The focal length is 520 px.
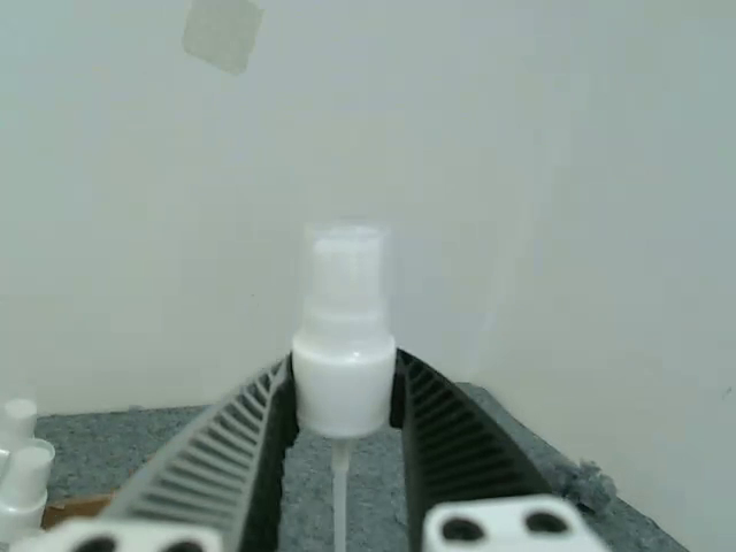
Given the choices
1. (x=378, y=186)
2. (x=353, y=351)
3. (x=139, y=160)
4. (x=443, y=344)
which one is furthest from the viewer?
(x=443, y=344)

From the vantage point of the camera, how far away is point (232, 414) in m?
0.103

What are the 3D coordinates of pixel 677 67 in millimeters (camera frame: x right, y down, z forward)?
(331, -225, 551)

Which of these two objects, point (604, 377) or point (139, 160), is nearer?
point (139, 160)

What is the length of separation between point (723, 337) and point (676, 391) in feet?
0.261

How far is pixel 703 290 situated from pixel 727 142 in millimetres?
150

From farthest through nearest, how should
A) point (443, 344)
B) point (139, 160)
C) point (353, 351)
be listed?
1. point (443, 344)
2. point (139, 160)
3. point (353, 351)

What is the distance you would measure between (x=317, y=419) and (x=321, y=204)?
443mm

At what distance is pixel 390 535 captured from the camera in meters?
0.422

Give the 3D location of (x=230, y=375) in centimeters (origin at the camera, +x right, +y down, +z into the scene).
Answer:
(-15.0, 10.6, 57.9)

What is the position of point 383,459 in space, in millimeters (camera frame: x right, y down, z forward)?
(17, 173, 500)

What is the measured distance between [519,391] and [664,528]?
0.223 meters

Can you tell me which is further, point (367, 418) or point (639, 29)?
point (639, 29)

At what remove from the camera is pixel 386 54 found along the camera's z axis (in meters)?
0.502

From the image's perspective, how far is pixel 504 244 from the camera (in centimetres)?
70.4

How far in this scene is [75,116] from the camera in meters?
0.394

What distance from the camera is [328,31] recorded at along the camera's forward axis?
18.26 inches

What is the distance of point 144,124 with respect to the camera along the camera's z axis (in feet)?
1.387

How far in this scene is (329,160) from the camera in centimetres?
52.6

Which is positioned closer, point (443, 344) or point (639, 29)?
point (639, 29)

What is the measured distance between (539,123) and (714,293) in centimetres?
27.8

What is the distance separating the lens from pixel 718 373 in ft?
1.724

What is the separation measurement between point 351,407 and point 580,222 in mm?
600
